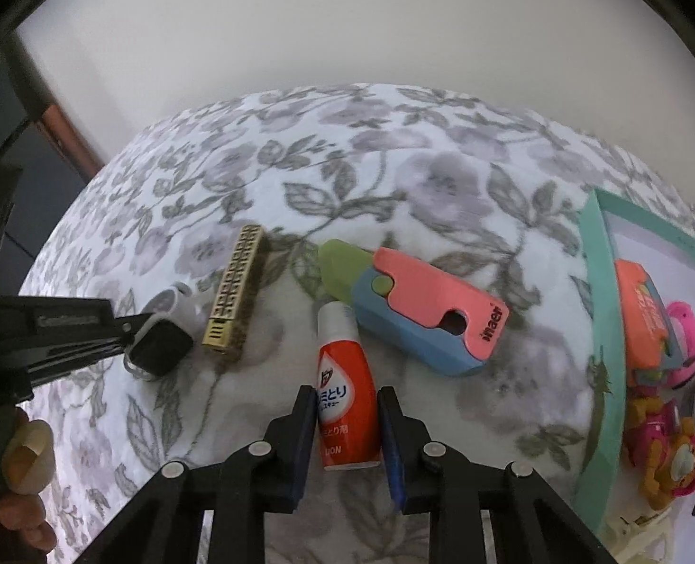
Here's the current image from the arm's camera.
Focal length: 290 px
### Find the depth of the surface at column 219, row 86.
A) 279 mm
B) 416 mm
B) 416 mm

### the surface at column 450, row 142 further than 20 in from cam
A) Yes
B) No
B) No

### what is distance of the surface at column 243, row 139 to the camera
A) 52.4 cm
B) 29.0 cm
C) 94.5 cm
B) 29.0 cm

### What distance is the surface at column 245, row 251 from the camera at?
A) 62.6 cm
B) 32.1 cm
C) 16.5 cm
C) 16.5 cm

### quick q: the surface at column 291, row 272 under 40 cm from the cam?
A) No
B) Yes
B) Yes

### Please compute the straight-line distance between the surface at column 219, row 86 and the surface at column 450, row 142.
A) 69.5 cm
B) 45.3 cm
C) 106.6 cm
B) 45.3 cm

